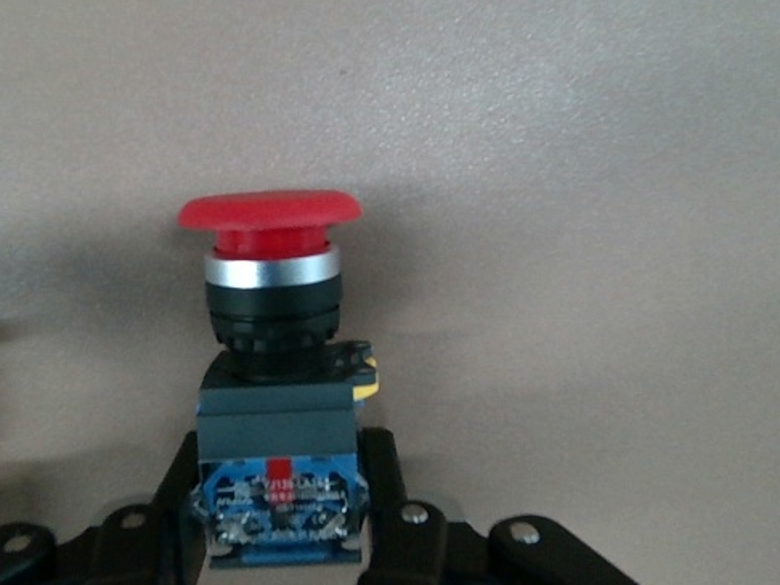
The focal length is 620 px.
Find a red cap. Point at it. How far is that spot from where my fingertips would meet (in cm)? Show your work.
Where the fingertips would meet: at (288, 463), depth ≈ 16.4 cm
Red cap: at (270, 217), depth ≈ 12.7 cm
Forward = object depth − fingertip depth = 12.7 − 16.4 = -3.7 cm
Right of the fingertips ≈ -0.1 cm
Down from the fingertips ≈ -6.4 cm
Straight-line distance = √(forward² + right² + down²) = √((-3.7)² + (-0.1)² + (-6.4)²) = 7.4 cm
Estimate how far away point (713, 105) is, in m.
0.15
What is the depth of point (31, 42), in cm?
14.8
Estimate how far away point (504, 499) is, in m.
0.16
